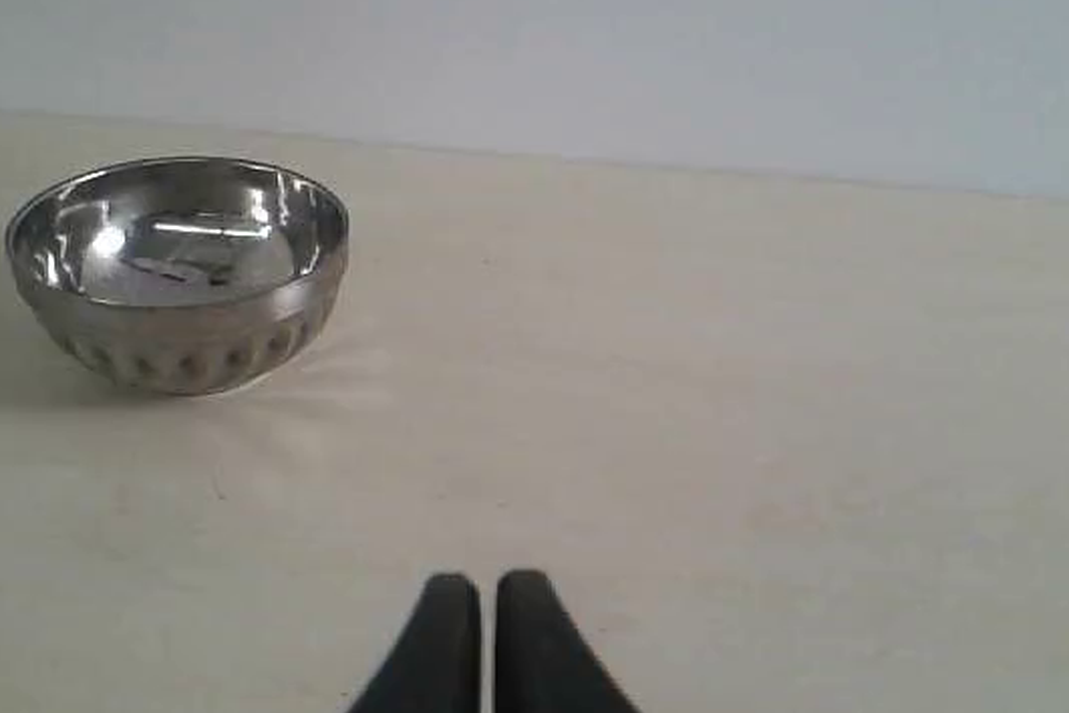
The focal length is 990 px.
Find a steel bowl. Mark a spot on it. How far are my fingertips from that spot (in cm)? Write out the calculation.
Where the fingertips would meet: pixel (490, 643), depth ≈ 12.0 cm
Steel bowl: pixel (182, 272), depth ≈ 46.6 cm
Forward = object depth − fingertip depth = 46.6 − 12.0 = 34.6 cm
Right of the fingertips ≈ -14.6 cm
Down from the fingertips ≈ -8.2 cm
Straight-line distance = √(forward² + right² + down²) = √(34.6² + (-14.6)² + (-8.2)²) = 38.4 cm
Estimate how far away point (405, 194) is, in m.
0.613
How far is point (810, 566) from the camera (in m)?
0.372
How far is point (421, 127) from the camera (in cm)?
67.7
